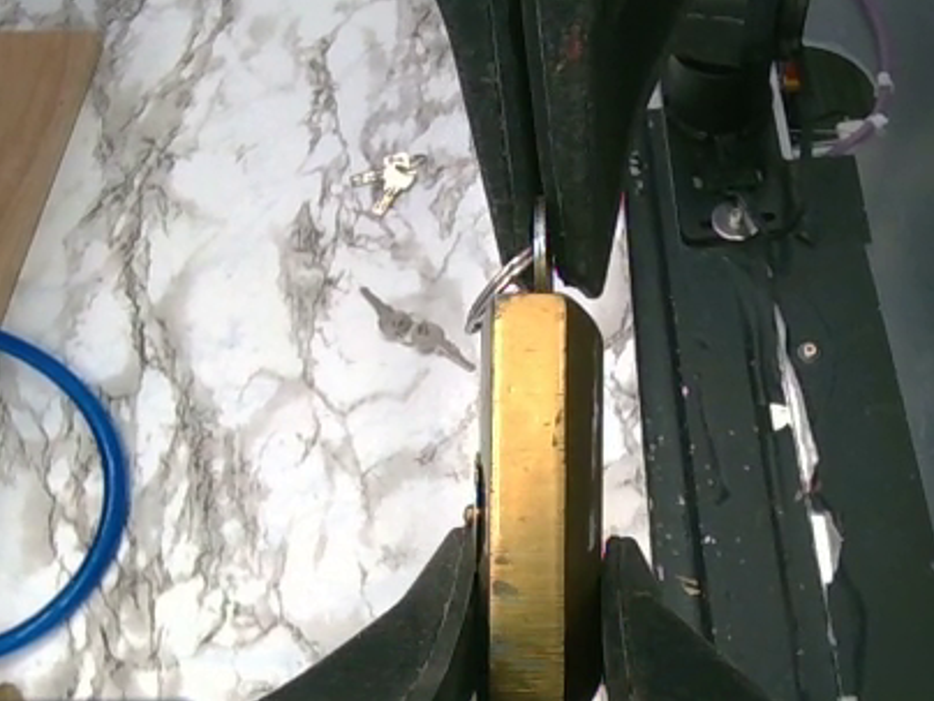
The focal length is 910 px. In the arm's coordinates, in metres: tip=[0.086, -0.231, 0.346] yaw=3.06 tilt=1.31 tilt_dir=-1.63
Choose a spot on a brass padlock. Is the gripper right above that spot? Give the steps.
Brass padlock: at (544, 345)
Spot straight below the gripper: (550, 557)
Gap right in the picture ≈ 0.007 m
Gap up in the picture ≈ 0.008 m
Picture right, in the arm's axes = (cos(yaw), sin(yaw)) = (cos(3.06), sin(3.06)) = (-0.997, 0.082)
Picture up, in the arm's axes = (-sin(yaw), cos(yaw)) = (-0.082, -0.997)
Move = gap right × picture right + gap up × picture up = 0.007 × (-0.997, 0.082) + 0.008 × (-0.082, -0.997) = (-0.008, -0.007) m
Goal = tip + move = (0.086, -0.231) + (-0.008, -0.007) = (0.078, -0.238) m
Distance to move = √((-0.008)² + (-0.007)²) = 0.011 m
Lined up (within 0.02 m)? 0.011 < 0.02, so yes
